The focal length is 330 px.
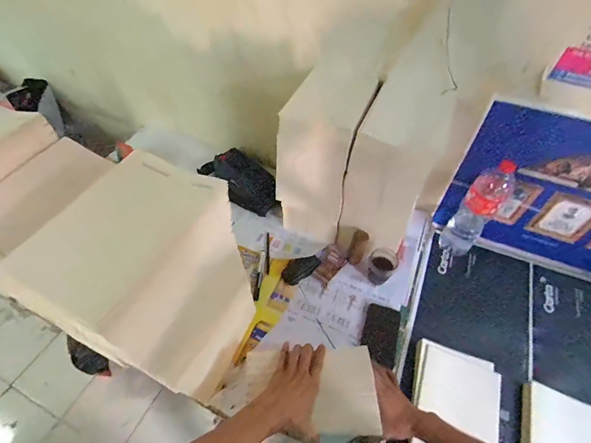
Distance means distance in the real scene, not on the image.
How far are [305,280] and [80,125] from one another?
1348 millimetres

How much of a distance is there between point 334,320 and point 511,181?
0.548 meters

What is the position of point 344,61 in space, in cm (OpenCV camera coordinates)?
(12.0, -38.9, 80.4)

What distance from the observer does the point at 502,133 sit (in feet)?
2.600

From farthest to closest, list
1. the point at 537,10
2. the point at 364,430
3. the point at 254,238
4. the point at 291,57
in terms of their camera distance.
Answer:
1. the point at 254,238
2. the point at 291,57
3. the point at 537,10
4. the point at 364,430

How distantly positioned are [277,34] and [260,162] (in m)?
0.407

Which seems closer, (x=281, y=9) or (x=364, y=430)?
(x=364, y=430)

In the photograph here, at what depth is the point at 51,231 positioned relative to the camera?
35.6 cm

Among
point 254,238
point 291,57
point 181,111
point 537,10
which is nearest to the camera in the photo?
point 537,10

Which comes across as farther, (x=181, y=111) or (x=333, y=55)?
(x=181, y=111)

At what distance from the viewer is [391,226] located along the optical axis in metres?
0.832

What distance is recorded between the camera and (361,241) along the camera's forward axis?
2.795 ft

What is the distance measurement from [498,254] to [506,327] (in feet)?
0.721

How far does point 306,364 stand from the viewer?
0.586 m

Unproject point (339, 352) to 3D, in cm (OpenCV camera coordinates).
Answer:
(10.0, 30.0, 76.3)

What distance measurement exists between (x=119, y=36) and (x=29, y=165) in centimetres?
68.4

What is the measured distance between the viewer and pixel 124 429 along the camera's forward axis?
1440 millimetres

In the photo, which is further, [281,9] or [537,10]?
[281,9]

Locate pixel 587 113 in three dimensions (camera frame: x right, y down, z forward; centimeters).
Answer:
(63.0, -23.3, 71.6)

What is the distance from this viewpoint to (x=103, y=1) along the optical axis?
95.3 centimetres

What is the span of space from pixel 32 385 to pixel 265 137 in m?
1.589

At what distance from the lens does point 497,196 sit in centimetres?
84.8

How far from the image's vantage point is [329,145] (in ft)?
2.357
